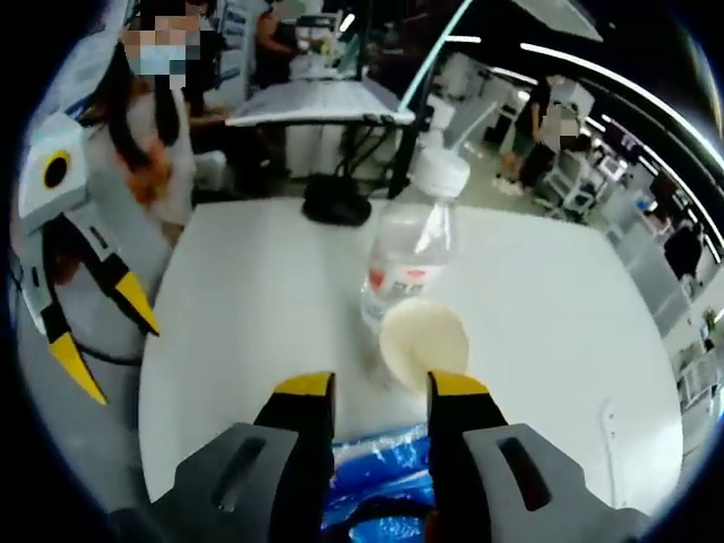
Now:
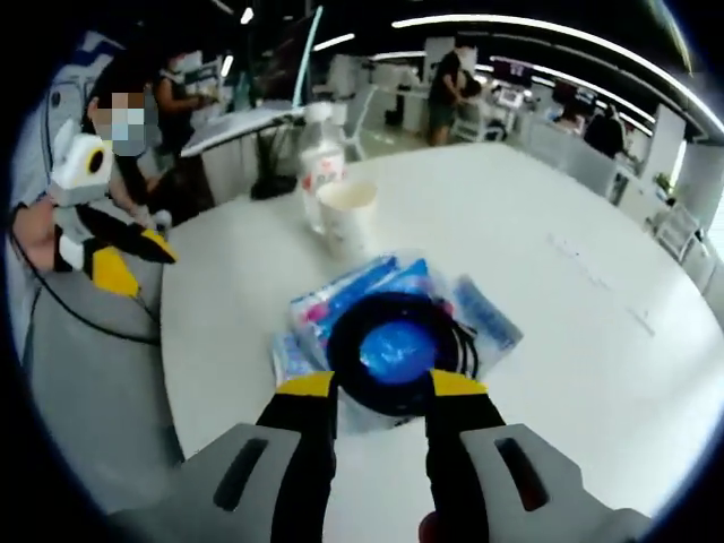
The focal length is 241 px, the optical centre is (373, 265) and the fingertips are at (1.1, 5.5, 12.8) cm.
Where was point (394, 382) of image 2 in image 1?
out of view
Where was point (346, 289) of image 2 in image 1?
[365, 460]
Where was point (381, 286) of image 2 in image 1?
[397, 487]
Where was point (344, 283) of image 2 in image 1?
[365, 449]
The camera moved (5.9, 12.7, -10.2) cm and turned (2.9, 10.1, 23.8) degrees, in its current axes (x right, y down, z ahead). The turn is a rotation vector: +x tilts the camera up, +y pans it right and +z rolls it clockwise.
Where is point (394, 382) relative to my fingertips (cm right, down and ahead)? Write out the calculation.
In image 1: out of view, so can't triangulate
Depth by eye ≈ 17.1 cm
Right of the camera ≈ 1.6 cm
Down from the camera ≈ 9.2 cm
Offset = (right, down, depth) - fingertips = (1.6, 9.2, 17.1) - (1.1, 5.5, 12.8) = (0.5, 3.7, 4.3) cm
Is that point where the fingertips would close? no
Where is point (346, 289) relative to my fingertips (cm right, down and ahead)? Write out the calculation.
In image 1: (365, 460)
Lens distortion: too large to triangulate
Depth by eye ≈ 23.8 cm
Right of the camera = (x - centre x) * depth / focal length = (346 - 373) * 23.8 / 241 = -2.7 cm
Down from the camera = (y - centre y) * depth / focal length = (289 - 265) * 23.8 / 241 = 2.4 cm
Offset = (right, down, depth) - fingertips = (-2.7, 2.4, 23.8) - (1.1, 5.5, 12.8) = (-3.8, -3.1, 11.0) cm
Is that point where the fingertips would close? no
